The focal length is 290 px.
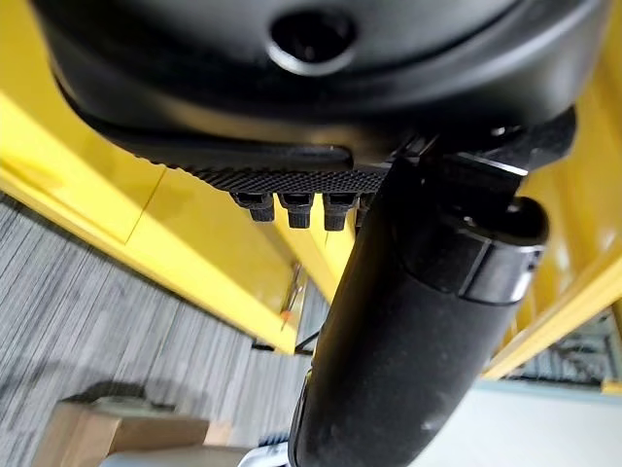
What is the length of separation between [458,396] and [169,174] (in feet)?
2.306

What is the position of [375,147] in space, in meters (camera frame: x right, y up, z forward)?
(0.012, 0.023, 0.064)

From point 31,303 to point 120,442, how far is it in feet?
1.092

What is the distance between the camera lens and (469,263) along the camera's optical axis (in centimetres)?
6.2

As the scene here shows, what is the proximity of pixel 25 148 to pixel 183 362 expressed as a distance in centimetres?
76.1

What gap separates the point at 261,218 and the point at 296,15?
0.403 ft

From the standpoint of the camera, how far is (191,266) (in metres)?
0.699

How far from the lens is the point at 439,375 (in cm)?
7.5

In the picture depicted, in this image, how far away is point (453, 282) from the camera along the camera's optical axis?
6.4 cm

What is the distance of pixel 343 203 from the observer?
5.55 inches

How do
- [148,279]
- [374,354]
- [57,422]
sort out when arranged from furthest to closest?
1. [148,279]
2. [57,422]
3. [374,354]

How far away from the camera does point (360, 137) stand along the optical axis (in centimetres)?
6.1

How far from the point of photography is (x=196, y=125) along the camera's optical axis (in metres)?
0.059

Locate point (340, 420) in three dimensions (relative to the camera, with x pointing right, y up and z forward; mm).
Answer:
(6, -51, 91)

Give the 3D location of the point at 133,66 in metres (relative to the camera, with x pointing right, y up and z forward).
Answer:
(-0.032, 0.032, 0.051)

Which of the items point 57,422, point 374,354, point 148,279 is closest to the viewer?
point 374,354

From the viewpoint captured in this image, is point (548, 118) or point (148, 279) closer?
point (548, 118)

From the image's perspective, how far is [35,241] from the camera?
0.601 meters

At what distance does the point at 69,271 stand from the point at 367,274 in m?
0.816

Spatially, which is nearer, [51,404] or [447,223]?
[447,223]

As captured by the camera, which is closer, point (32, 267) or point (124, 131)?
point (124, 131)

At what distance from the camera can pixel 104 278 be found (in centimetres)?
73.6

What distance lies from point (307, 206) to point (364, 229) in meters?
0.080
